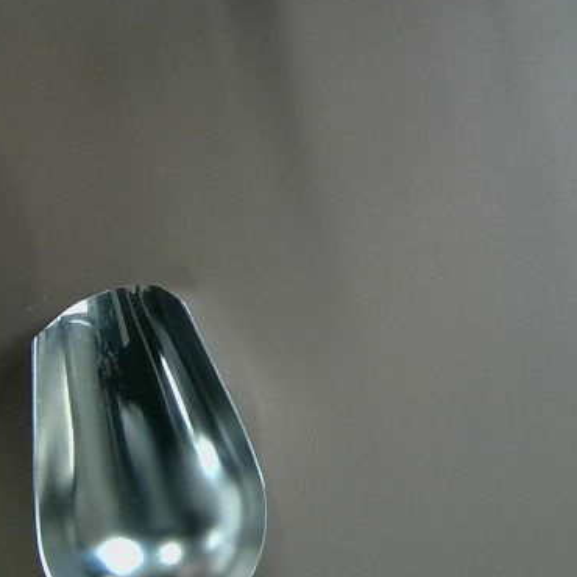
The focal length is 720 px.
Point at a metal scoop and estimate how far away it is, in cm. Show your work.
Pixel: (148, 485)
Edge pixels: (35, 445), (250, 445)
Apparent span = 250 - 35 = 215 px
Real span ≈ 9.3 cm
Distance from the camera = focal length × real span / apparent span = 720 × 9.3 / 215 = 31.1 cm
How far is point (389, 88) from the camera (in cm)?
34.9
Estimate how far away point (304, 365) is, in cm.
34.7
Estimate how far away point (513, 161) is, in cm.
35.2
